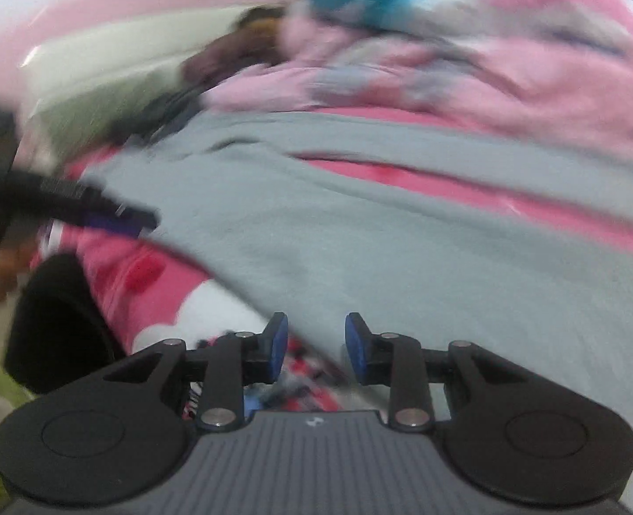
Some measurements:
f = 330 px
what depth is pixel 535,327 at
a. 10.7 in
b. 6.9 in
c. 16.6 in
b
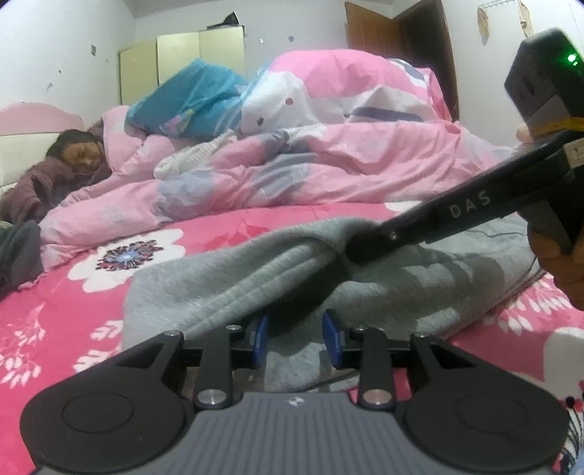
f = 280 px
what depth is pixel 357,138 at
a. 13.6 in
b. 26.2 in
b
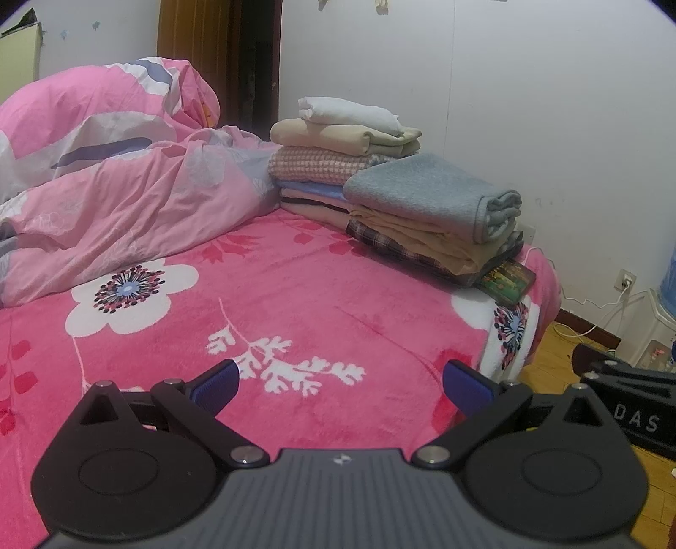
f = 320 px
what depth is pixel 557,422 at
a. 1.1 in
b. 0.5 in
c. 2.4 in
c
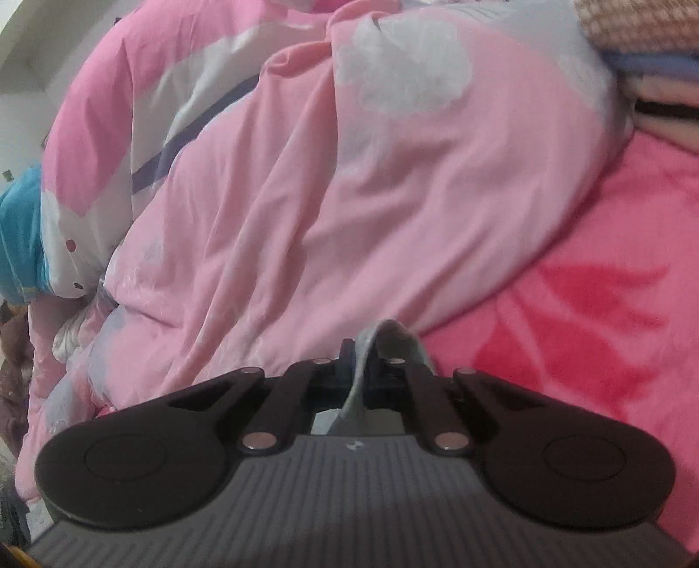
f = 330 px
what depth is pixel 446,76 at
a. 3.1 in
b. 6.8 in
b
